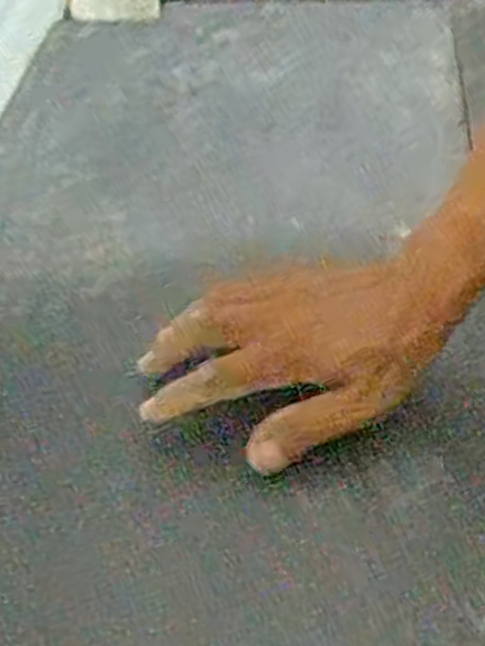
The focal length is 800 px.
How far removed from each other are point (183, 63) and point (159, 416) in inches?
16.87

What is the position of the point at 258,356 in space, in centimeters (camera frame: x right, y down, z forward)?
(0.9, 1.7, 41.3)

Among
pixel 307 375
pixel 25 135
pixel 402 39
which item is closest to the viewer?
pixel 307 375

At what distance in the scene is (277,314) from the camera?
42.5cm

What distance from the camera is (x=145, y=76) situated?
29.12 inches

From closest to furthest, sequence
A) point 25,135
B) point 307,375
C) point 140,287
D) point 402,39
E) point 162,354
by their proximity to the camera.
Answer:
point 307,375 < point 162,354 < point 140,287 < point 25,135 < point 402,39

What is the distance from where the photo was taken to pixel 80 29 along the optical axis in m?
0.789

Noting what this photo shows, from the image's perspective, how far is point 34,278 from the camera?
1.841 feet

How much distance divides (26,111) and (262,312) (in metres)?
0.369

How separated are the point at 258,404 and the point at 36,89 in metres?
0.419

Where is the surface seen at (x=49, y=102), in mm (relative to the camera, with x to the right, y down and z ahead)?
(-159, -182, 708)

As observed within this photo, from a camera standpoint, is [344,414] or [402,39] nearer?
[344,414]

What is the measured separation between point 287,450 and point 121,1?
0.652 m

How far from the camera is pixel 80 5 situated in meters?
0.871

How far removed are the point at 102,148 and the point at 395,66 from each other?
27.2 centimetres

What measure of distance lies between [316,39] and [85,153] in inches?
10.21

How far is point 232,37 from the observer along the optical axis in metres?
0.777

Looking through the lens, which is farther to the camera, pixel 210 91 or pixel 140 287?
pixel 210 91

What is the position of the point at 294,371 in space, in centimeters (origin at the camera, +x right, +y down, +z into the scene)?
(2.7, 2.5, 40.9)

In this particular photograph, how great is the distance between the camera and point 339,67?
73.8 centimetres

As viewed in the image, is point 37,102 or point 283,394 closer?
point 283,394

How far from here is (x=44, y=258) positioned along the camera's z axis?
576 millimetres

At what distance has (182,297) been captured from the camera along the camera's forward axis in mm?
555
